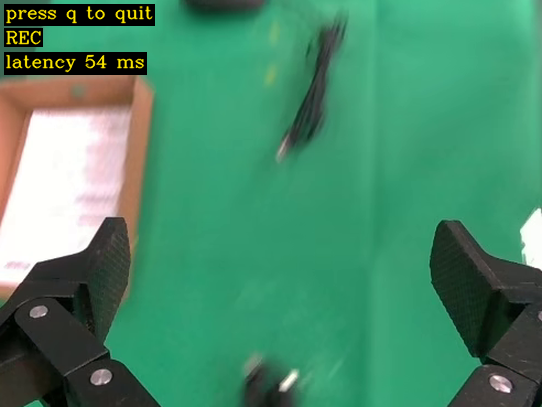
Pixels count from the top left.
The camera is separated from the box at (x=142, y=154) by 50 centimeters.
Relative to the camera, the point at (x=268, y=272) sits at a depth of 44 centimeters.
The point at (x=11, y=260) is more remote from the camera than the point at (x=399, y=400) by 9 centimeters.
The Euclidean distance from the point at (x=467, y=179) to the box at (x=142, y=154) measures 32 centimeters.
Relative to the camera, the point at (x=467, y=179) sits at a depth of 45 centimeters.
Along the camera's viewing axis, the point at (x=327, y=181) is 47 centimeters out.
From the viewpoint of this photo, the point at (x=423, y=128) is 47 centimeters away.
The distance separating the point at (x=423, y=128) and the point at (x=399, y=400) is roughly 25 centimeters.
